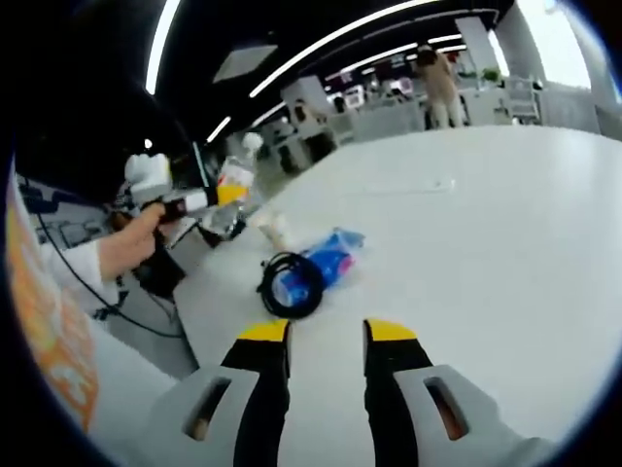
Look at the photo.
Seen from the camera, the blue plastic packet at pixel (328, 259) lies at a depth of 33.8 cm.
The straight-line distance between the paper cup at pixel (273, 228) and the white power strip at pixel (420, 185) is 37.2 cm.
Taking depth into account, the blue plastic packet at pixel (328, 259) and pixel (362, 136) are 104.4 cm apart.
